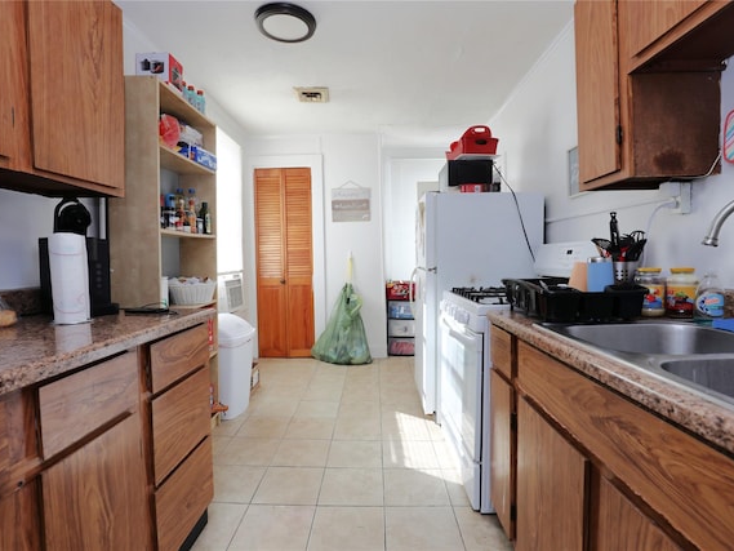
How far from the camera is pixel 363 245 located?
13.9 feet

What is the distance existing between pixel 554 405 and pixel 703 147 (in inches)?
41.4

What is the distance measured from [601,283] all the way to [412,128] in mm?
3013

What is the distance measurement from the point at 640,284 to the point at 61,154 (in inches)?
81.6

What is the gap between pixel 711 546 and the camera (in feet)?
1.73

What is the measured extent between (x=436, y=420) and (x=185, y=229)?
6.64ft

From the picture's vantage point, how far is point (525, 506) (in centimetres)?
123

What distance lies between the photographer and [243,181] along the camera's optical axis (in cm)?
412

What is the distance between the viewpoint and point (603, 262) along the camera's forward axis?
143 centimetres

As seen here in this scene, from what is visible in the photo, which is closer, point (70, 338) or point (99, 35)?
point (70, 338)

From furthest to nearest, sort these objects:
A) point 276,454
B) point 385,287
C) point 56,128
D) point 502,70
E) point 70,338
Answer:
point 385,287 > point 502,70 > point 276,454 > point 56,128 > point 70,338

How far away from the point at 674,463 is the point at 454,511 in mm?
1343

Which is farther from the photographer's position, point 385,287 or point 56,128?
point 385,287

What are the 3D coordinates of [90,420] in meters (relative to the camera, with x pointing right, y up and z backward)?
(-0.69, -0.36, -0.97)

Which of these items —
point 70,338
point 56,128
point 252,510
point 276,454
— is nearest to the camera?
point 70,338

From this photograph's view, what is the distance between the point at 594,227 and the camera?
209 centimetres

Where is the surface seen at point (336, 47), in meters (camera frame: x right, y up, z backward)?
(-0.19, 1.45, -2.42)

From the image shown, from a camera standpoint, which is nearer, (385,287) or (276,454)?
(276,454)

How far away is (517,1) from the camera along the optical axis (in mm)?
1999

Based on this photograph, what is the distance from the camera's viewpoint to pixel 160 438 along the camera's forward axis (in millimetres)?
1280

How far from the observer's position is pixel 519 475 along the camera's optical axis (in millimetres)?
1293

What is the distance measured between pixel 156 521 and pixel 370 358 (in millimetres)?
2944

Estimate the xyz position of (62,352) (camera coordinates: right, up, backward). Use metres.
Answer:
(-0.70, -0.18, -0.89)
